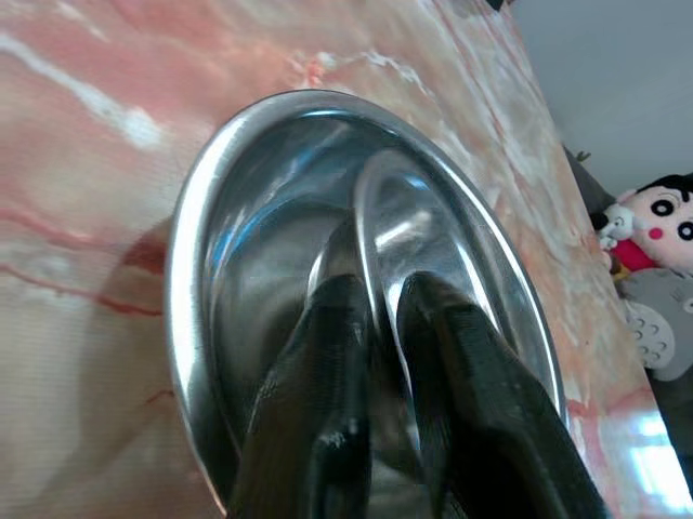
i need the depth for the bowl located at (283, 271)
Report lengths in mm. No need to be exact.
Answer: Approx. 148 mm
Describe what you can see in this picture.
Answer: Two dark gripper fingers pinch the rim of a small shiny metal dish inside a larger metal one, on a pinkish marble-patterned surface with plush toys off to the right.
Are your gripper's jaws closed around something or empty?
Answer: Closed around something
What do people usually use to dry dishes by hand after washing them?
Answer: A dish towel
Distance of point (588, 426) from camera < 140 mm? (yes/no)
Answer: No
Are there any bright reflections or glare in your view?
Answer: Yes, light glints off the shiny metal and there is a bright patch of glare on the surface at the lower right.
